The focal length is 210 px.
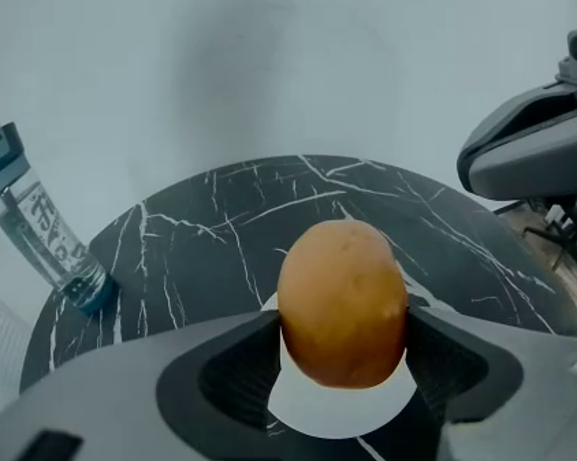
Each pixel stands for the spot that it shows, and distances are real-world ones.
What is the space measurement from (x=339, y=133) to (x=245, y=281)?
0.43 metres

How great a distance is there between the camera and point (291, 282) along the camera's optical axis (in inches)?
4.40

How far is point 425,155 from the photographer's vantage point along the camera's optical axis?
1.742 feet

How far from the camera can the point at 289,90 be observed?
43.9 cm

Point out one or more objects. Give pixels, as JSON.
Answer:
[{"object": "small white plate", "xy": [345, 412]}]

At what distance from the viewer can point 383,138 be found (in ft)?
1.64

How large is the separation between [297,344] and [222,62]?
541mm

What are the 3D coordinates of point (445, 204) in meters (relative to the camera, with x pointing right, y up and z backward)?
(0.263, 0.039, -0.282)

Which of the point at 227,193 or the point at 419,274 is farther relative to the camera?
the point at 227,193

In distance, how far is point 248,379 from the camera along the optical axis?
0.286 feet

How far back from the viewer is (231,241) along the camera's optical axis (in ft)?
1.01

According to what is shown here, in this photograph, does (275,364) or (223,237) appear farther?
(223,237)

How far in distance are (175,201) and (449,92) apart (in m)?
0.79

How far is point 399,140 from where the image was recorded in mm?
503

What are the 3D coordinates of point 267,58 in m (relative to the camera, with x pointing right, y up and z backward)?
(-0.072, 0.387, -0.390)

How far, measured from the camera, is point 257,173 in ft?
1.47

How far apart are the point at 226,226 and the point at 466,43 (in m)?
0.84
